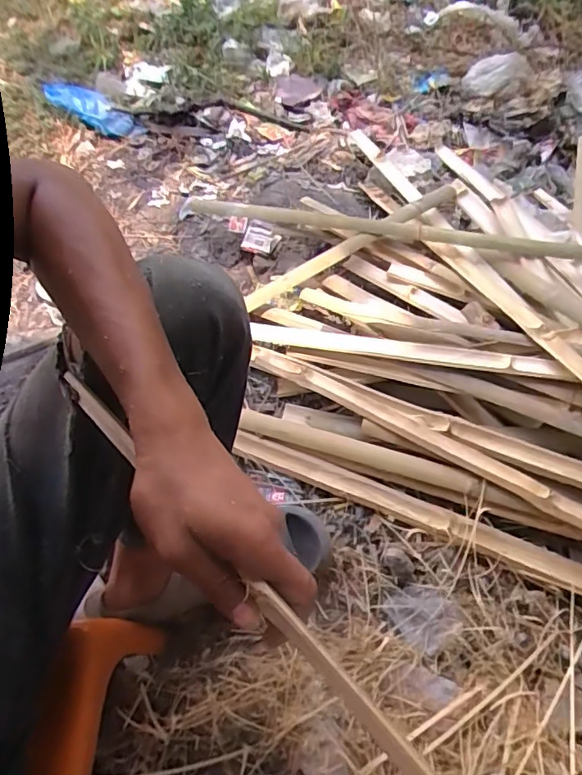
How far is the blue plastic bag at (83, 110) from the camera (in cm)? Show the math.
Opposite edges: (44, 83), (129, 134)
Physical size ~ 24.1 cm
Size in pixels = sqrt((129 - 44)**2 + (134 - 83)**2) = 99 px
Focal length ~ 530 px
Distance from the camera = focal length * physical size / size in pixels = 530 * 24.1 / 99 = 129.0 cm
